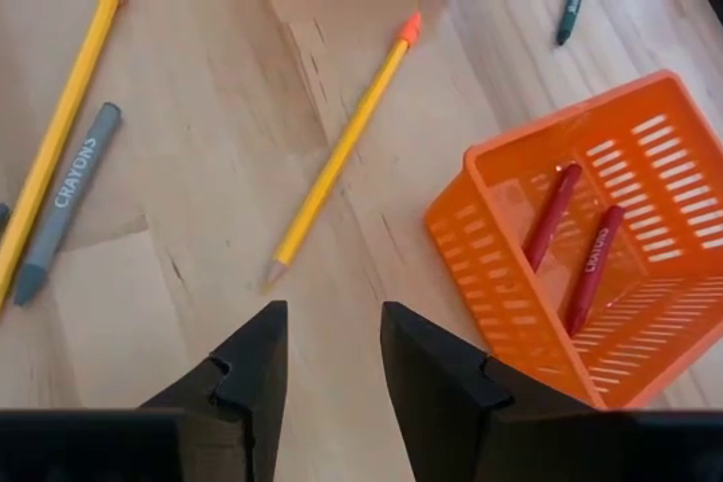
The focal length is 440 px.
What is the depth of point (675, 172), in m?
0.228
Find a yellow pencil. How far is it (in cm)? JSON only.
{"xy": [410, 32], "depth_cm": 24.1}
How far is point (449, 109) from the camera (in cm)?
24.5
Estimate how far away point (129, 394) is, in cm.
16.1
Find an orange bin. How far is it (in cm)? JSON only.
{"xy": [636, 134], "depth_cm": 23.6}
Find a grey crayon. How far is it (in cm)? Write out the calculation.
Location: (67, 196)
Opposite edges: (16, 304), (111, 103)
Apparent size = sqrt((111 - 16)^2 + (304 - 103)^2) = 222 px
Actual size ≈ 8.8 cm
Depth = focal length * actual size / apparent size = 440 * 8.8 / 222 = 17.4 cm
